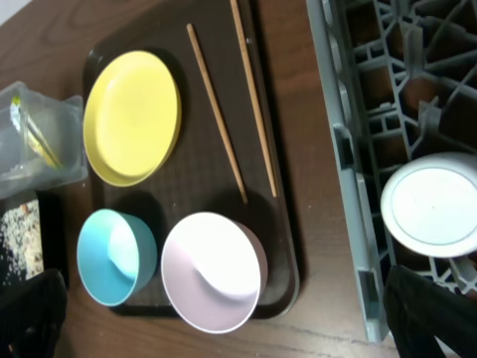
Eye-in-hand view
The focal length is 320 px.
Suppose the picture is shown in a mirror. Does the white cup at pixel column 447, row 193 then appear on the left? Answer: Yes.
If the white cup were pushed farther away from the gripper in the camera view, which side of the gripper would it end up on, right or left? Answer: Right.
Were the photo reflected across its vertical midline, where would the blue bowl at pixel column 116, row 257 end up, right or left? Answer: Right.
